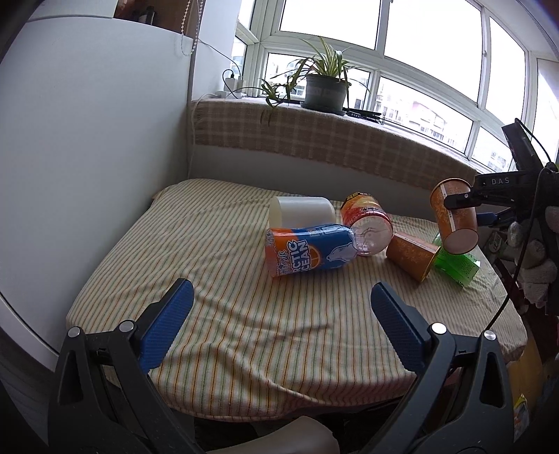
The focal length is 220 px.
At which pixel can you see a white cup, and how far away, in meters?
(302, 211), 0.319 meters

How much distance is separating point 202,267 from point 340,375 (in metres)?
0.22

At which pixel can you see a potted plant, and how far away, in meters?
(324, 89), 0.535 meters

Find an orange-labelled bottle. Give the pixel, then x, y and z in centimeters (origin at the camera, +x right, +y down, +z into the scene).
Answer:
[366, 219], at (13.3, -0.3, 31.3)

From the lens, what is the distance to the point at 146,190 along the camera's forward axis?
43.7 cm

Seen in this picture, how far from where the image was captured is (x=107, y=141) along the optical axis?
271 millimetres

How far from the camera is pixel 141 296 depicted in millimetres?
215

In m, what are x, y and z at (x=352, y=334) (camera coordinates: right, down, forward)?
(0.086, 0.134, 0.221)

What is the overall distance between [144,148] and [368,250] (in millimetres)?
497

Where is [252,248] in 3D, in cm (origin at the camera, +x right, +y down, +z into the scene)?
(-4.3, 4.0, 32.7)

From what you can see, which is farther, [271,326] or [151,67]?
[151,67]

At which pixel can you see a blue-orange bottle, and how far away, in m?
(307,253), 0.265 m

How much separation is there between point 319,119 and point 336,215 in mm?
258

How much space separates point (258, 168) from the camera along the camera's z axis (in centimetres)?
58.6

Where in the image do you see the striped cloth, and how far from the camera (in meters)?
(216, 279), 0.266 meters

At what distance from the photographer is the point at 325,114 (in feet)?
1.64

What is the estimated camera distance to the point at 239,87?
66.4cm

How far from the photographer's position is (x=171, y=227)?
13.36 inches

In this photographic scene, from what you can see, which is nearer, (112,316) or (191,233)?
(112,316)

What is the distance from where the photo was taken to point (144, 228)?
0.33 meters

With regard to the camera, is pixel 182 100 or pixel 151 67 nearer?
pixel 151 67

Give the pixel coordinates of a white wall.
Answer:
(87,122)

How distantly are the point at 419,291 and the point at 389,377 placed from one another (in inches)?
6.72
